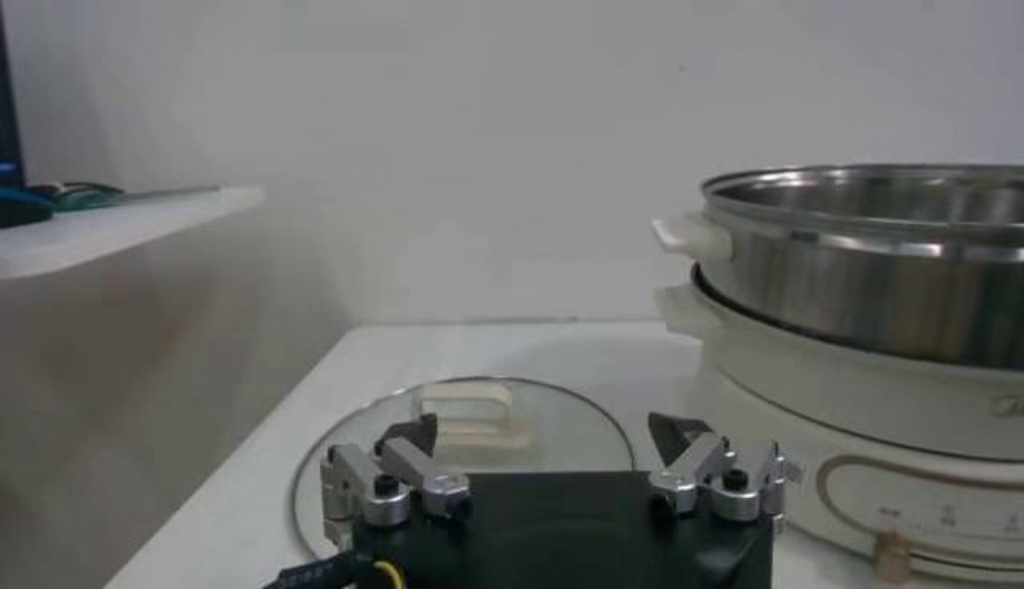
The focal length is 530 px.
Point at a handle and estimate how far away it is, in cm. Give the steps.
Pixel: (688, 234)
Endpoints: (656, 236), (730, 236)
Apparent size = 730 - 656 = 74 px
Physical size ~ 4.9 cm
Depth = focal length * physical size / apparent size = 530 * 4.9 / 74 = 35.1 cm
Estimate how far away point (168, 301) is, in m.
0.748
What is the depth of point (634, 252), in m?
0.702
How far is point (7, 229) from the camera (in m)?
0.408
